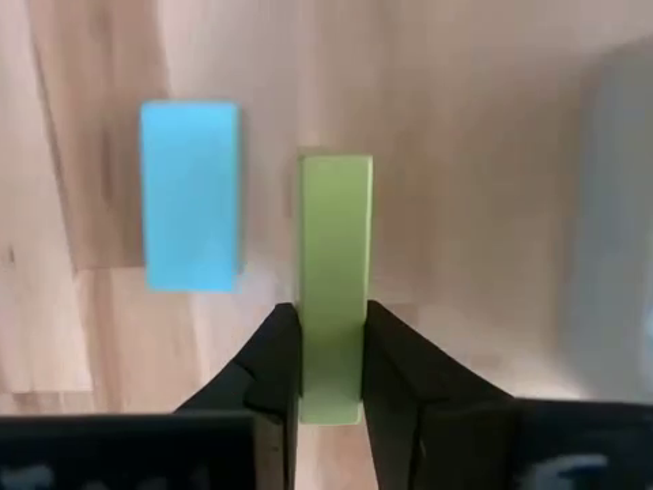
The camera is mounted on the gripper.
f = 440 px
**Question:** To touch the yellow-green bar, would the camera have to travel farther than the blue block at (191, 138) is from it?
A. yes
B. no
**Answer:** B.

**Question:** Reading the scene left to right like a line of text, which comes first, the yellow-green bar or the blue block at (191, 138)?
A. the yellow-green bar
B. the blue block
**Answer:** B.

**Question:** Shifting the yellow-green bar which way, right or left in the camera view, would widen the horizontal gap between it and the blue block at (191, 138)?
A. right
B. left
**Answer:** A.

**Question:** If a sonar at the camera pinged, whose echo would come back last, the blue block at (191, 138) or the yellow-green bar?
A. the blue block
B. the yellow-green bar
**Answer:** A.

